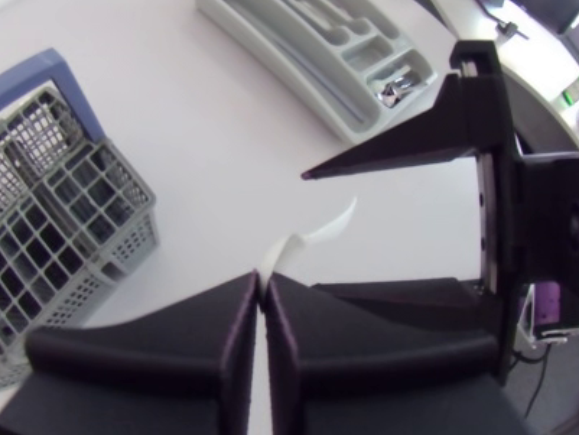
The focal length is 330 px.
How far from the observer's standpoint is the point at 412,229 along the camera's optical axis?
412mm

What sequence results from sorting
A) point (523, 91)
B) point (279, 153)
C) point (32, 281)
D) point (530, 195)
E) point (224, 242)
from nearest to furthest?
point (530, 195), point (32, 281), point (224, 242), point (279, 153), point (523, 91)

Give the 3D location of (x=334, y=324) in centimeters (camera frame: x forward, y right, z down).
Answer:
(6.0, 0.9, 2.0)

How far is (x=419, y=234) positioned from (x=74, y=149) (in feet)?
1.31

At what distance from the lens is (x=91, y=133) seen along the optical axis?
0.19 metres

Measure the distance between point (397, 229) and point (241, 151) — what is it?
218 mm

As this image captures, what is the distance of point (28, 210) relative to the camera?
171 mm

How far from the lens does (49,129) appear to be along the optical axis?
7.59 inches

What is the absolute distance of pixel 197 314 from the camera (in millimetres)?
63

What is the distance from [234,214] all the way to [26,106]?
0.23 metres

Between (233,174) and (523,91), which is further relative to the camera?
(523,91)

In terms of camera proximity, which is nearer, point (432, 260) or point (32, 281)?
point (32, 281)

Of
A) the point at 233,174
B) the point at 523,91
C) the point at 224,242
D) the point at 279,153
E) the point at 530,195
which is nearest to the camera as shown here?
the point at 530,195

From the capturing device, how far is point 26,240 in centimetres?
16.7

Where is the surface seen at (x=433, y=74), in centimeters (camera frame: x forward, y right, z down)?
(49.9, 26.0, -24.6)

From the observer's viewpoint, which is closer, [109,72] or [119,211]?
[119,211]

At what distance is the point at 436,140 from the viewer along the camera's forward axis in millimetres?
120

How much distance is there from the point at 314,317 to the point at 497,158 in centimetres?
10.6

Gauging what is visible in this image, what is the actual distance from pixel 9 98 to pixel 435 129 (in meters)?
0.20

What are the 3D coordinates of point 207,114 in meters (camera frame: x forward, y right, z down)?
(0.371, -0.098, -0.123)

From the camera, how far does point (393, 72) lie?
486 millimetres

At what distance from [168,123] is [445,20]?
814mm

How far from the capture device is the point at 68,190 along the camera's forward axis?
18.6cm
